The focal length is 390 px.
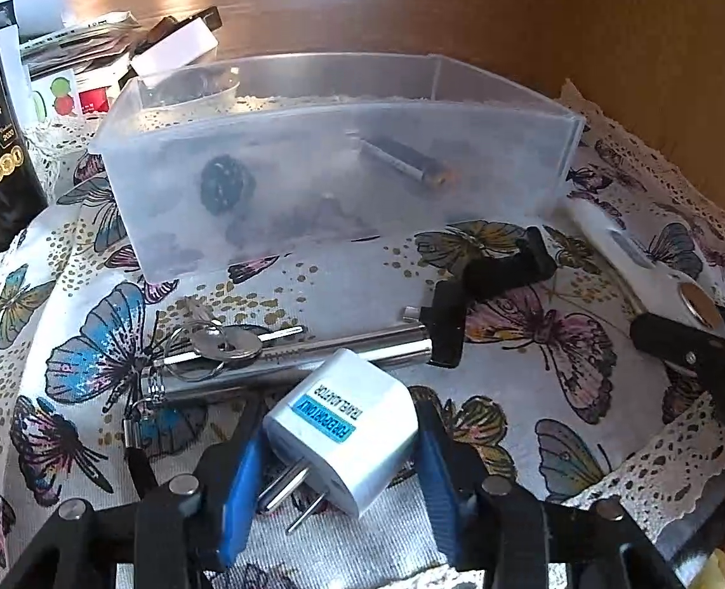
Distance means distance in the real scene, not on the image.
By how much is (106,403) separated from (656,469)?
21.5 cm

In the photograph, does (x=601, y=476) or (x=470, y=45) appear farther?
(x=470, y=45)

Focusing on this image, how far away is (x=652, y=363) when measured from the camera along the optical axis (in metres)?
0.152

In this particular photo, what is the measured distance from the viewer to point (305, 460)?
0.088 metres

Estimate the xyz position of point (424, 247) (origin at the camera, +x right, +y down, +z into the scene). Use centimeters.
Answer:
(3.2, -2.4, 19.9)

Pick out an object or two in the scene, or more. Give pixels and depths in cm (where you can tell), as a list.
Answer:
- battery (407,160): 17.5 cm
- clear plastic box (336,156)
- white plug adapter (348,442): 8.2 cm

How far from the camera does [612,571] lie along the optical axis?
4.5cm

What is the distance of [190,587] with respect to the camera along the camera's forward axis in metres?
0.043

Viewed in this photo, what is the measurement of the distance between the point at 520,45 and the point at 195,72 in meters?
0.430

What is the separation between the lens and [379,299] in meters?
0.170

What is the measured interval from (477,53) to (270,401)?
19.41 inches

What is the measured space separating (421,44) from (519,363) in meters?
0.410

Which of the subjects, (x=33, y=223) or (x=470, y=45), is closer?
(x=33, y=223)

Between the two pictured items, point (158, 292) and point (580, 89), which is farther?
point (580, 89)

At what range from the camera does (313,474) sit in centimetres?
9.1

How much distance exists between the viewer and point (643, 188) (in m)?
0.325

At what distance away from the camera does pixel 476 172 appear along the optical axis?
198 mm

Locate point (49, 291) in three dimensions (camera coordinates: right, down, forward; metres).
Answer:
(-0.165, -0.004, 0.158)
